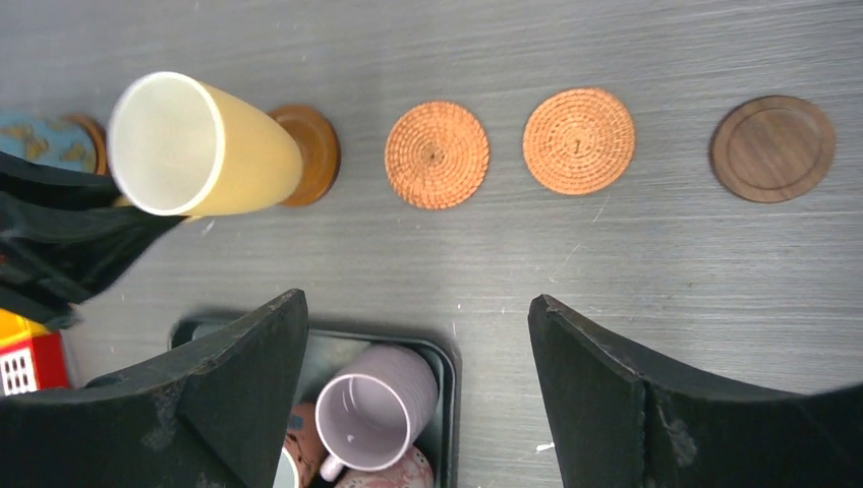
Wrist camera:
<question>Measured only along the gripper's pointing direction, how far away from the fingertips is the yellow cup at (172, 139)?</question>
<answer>0.151 meters.</answer>
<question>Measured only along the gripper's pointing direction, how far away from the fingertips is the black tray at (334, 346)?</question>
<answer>0.149 meters.</answer>
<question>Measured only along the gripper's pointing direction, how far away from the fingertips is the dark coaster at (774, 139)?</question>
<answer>0.227 meters.</answer>
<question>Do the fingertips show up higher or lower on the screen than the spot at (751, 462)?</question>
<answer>Higher.</answer>
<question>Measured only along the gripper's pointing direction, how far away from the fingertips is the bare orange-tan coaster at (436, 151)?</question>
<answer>0.277 meters.</answer>
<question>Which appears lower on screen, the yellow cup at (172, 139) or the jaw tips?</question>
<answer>The jaw tips.</answer>
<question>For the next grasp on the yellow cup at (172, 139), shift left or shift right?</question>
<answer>Left.</answer>
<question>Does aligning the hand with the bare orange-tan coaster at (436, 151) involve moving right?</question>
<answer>Yes.</answer>
